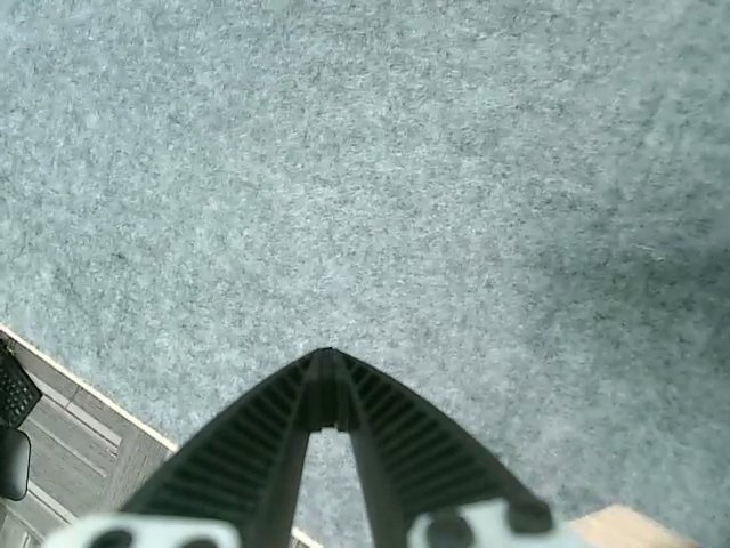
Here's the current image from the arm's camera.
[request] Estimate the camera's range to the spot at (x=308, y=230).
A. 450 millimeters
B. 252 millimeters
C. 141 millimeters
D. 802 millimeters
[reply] B. 252 millimeters
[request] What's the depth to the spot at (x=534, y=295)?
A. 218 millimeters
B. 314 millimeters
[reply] A. 218 millimeters
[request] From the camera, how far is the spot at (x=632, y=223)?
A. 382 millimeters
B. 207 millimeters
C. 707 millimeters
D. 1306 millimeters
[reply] B. 207 millimeters
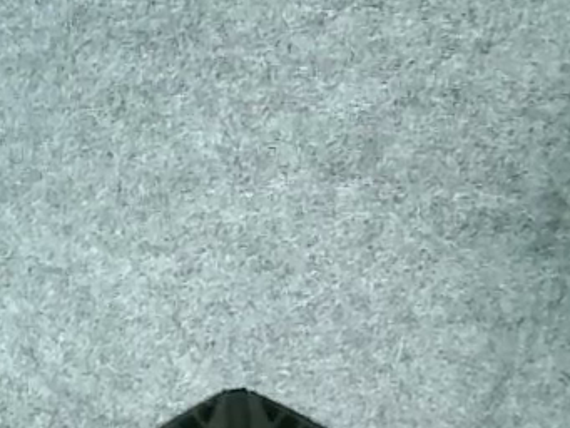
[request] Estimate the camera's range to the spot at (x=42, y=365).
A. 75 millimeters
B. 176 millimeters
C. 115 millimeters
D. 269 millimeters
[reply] D. 269 millimeters
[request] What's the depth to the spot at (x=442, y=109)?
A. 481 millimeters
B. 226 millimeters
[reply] B. 226 millimeters
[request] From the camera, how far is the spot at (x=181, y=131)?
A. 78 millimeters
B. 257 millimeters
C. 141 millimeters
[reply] B. 257 millimeters
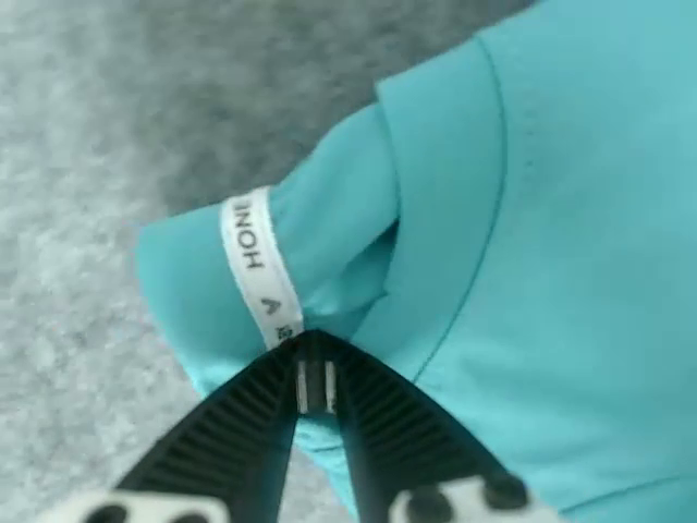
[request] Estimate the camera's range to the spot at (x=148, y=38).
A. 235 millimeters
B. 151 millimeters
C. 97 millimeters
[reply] C. 97 millimeters
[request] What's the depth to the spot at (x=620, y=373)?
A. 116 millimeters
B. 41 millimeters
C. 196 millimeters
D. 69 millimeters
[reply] A. 116 millimeters
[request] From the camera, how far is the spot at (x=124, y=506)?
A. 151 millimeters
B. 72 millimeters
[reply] B. 72 millimeters
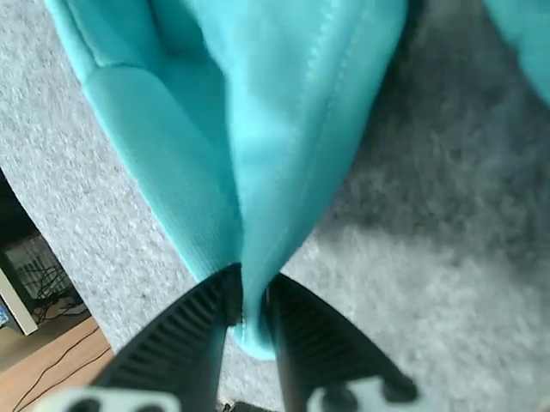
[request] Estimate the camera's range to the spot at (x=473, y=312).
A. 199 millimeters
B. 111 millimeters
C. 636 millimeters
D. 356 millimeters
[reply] B. 111 millimeters
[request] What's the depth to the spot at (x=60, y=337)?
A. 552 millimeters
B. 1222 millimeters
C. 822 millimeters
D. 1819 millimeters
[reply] B. 1222 millimeters
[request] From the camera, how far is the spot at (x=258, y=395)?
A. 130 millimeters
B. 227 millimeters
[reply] B. 227 millimeters
